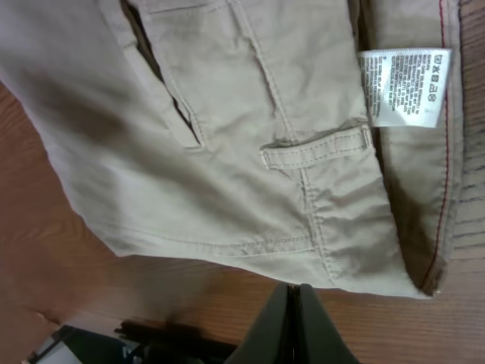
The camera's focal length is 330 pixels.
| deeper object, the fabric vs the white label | fabric |
